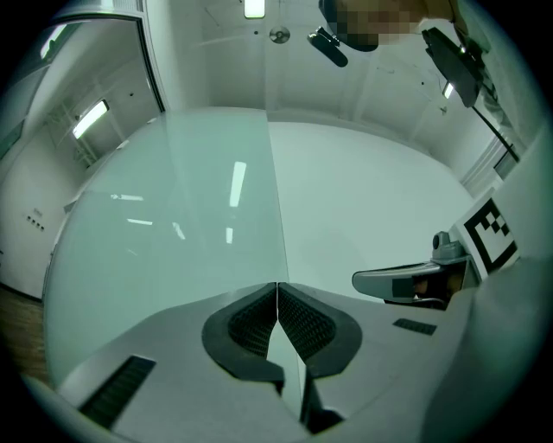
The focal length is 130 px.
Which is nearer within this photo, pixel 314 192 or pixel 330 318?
pixel 330 318

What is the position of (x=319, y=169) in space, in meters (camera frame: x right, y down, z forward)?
(0.258, -0.304, 0.727)

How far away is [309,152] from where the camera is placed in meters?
0.81

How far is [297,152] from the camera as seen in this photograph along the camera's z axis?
803 millimetres

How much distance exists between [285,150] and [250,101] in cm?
171.5

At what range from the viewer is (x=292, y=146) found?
0.84 metres

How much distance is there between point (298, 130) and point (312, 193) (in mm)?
740

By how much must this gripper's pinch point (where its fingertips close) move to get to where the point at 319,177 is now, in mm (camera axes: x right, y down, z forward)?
(233, -289, 576)

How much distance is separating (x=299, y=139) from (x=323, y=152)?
22.4 centimetres

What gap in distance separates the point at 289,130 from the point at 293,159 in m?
0.45

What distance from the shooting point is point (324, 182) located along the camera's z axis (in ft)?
2.20

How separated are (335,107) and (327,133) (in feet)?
5.11

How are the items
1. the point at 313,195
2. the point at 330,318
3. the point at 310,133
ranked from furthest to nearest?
the point at 310,133 → the point at 313,195 → the point at 330,318

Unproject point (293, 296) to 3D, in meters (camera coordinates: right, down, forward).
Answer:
(0.011, 0.050, 0.078)

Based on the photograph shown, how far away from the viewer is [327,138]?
3.138 feet

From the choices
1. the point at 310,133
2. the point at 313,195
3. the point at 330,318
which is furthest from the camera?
the point at 310,133

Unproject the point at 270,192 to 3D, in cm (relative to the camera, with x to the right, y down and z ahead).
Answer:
(-2.4, -13.3, 61.8)

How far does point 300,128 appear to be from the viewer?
3.320 ft

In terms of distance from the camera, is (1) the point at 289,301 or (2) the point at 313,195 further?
(2) the point at 313,195

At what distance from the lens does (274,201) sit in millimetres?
597

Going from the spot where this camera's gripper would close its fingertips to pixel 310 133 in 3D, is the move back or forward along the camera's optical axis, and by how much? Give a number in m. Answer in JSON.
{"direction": "forward", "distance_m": 0.862}

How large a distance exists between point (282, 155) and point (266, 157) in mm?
109

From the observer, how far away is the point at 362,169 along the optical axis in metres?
0.77

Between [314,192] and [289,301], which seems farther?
[314,192]

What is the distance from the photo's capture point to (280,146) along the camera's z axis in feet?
2.72

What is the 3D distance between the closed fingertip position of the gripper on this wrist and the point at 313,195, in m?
0.57
